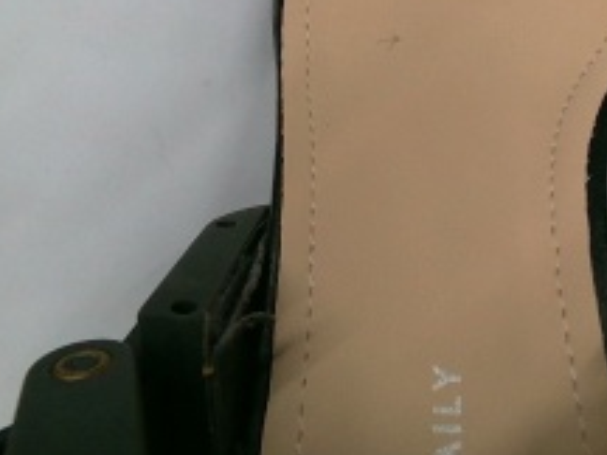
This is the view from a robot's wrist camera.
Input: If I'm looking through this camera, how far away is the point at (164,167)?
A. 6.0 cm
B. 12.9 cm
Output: B. 12.9 cm
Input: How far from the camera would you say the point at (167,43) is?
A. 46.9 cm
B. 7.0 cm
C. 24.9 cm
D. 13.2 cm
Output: D. 13.2 cm
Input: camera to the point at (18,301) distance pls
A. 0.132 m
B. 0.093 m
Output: A. 0.132 m
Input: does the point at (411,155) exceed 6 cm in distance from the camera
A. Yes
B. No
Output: A. Yes
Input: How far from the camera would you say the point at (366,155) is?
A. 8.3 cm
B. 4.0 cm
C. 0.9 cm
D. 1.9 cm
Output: A. 8.3 cm
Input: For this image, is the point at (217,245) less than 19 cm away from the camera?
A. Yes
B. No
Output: A. Yes
